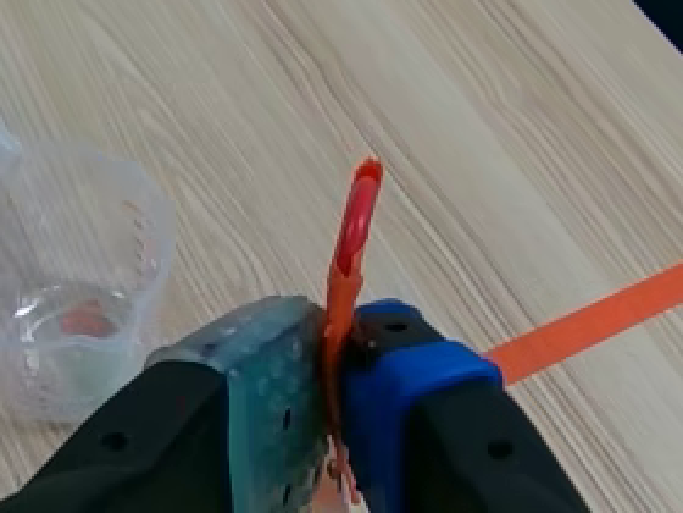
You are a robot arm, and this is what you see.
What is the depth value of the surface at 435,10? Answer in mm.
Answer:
Approximately 577 millimetres.
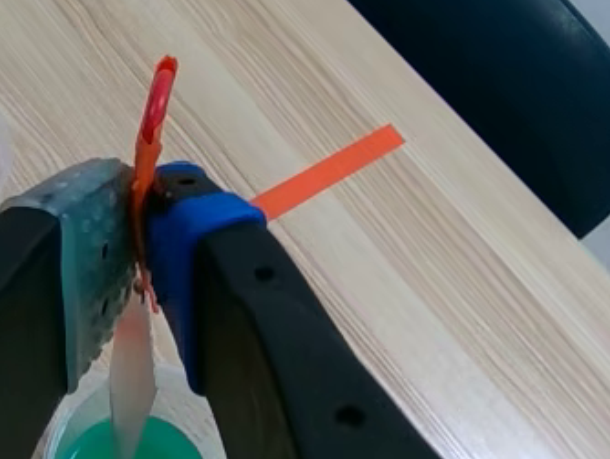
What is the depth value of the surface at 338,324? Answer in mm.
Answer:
Approximately 470 millimetres.
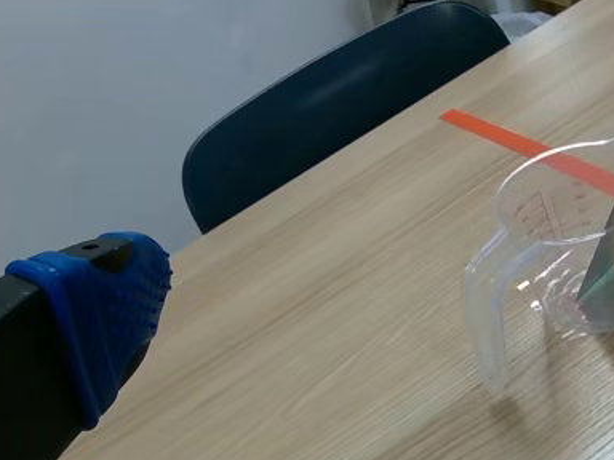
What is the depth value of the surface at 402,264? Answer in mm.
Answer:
Approximately 496 millimetres.
